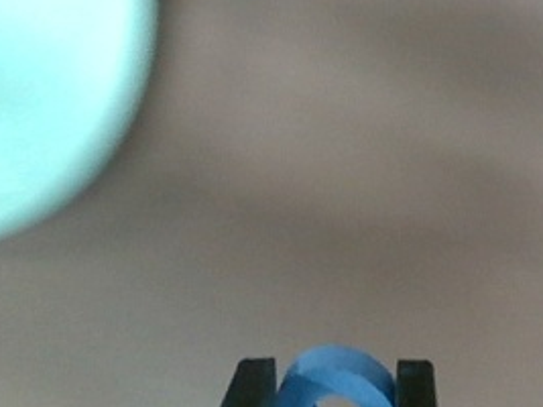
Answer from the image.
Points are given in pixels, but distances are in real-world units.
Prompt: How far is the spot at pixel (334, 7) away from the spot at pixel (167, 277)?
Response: Best guess: 4.8 inches.

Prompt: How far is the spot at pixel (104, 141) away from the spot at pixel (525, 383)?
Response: Best guess: 6.8 inches.

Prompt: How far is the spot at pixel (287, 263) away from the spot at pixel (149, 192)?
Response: Best guess: 2.2 inches.

